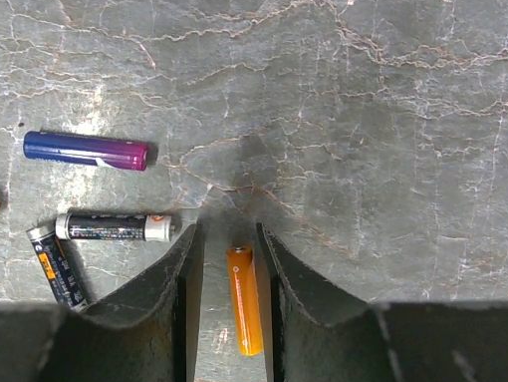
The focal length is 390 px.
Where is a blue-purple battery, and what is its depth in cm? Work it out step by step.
Pixel: (50, 146)
Endpoints: (24, 143), (146, 157)
Apparent size = sqrt((146 - 24)^2 + (157 - 143)^2) = 123 px
Real size ≈ 4.3 cm
Depth = focal length * real size / apparent size = 390 * 4.3 / 123 = 13.6 cm
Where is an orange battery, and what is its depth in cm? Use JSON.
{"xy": [238, 255], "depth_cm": 14.9}
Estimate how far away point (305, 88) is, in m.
0.145
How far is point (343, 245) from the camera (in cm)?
15.6
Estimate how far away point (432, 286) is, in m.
0.160
